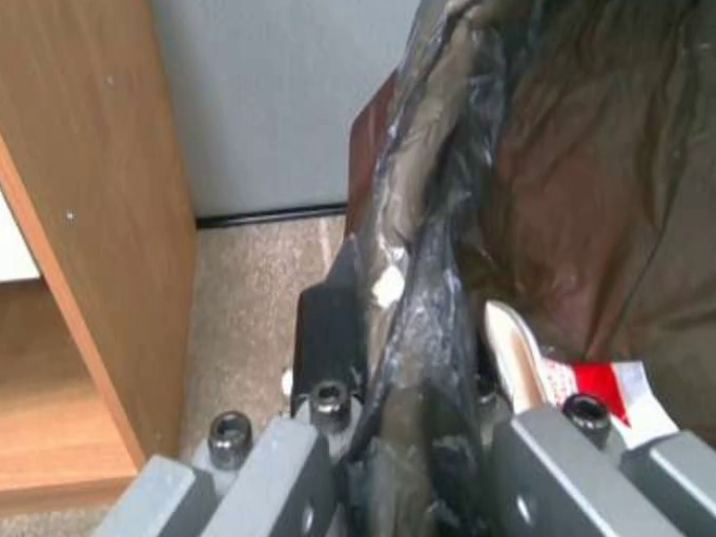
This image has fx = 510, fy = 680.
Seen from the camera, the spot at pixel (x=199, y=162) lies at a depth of 68 centimetres.
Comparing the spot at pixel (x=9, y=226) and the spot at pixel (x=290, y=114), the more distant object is the spot at pixel (x=290, y=114).
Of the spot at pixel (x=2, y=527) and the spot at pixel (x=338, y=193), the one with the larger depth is the spot at pixel (x=338, y=193).
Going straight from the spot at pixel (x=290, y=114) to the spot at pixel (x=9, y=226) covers 38 centimetres.
